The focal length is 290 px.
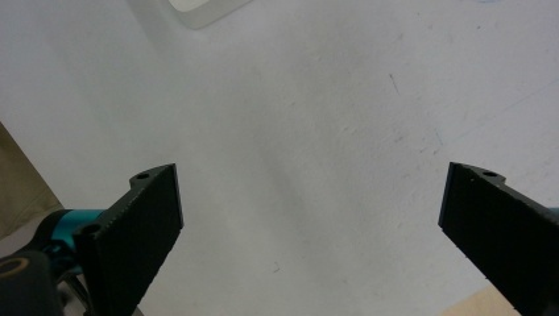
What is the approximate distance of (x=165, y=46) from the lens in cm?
18.2

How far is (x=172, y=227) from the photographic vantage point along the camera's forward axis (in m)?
0.096

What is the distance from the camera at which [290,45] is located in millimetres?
188

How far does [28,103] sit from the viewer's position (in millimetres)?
179

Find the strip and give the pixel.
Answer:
[201,11]

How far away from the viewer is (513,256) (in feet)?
0.228

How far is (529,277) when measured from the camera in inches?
2.58

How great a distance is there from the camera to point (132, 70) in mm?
182

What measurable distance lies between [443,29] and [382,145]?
0.293 ft

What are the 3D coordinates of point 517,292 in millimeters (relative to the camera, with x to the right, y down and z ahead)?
(57, 33, 68)

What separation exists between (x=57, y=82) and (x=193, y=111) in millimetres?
86

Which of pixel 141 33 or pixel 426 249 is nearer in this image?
pixel 141 33

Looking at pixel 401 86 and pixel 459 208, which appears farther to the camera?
pixel 401 86

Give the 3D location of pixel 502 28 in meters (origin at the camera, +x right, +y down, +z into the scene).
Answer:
(0.156, -0.090, 0.198)

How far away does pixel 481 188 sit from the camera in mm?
80

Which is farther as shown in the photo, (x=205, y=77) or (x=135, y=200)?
(x=205, y=77)

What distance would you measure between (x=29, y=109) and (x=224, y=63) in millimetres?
126

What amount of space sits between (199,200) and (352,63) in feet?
0.456
